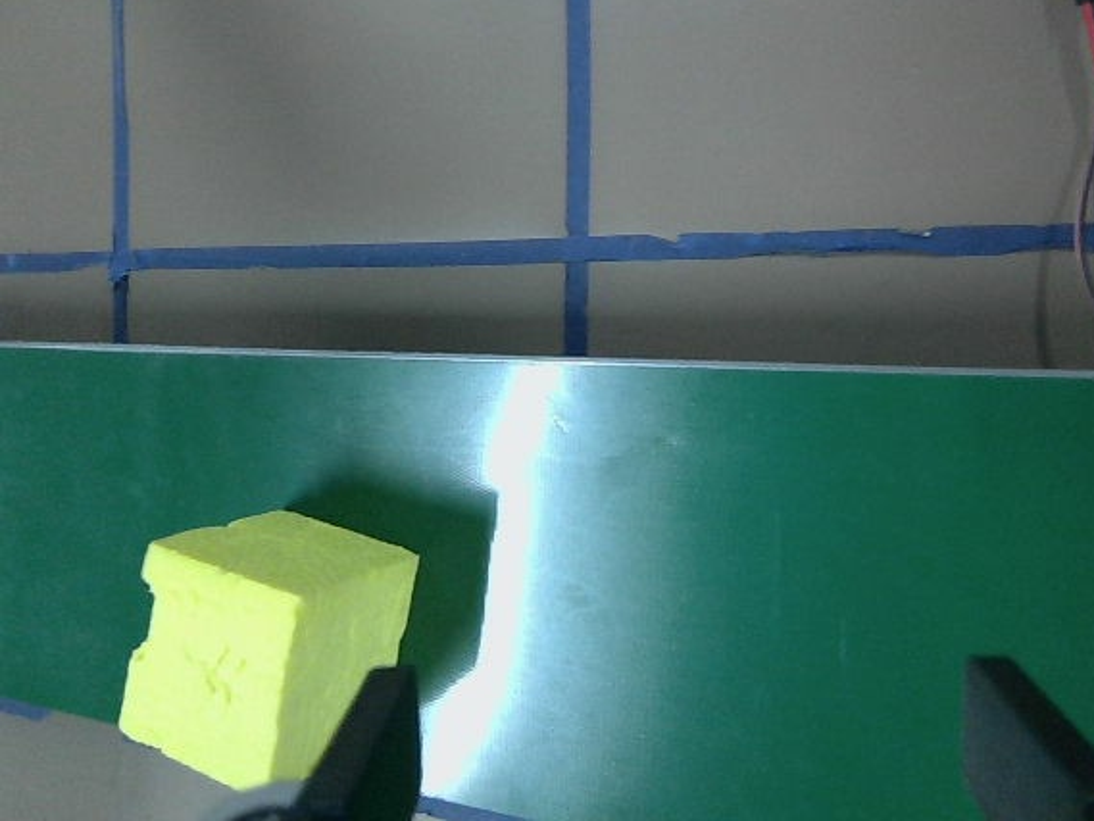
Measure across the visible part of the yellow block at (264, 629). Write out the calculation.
True size: about 8.7 cm
Edges: (223, 783), (296, 514)
Apparent size = sqrt((296 - 223)^2 + (783 - 514)^2) = 279 px
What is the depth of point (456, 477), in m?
0.29
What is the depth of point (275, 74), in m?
0.40
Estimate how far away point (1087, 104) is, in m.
0.29
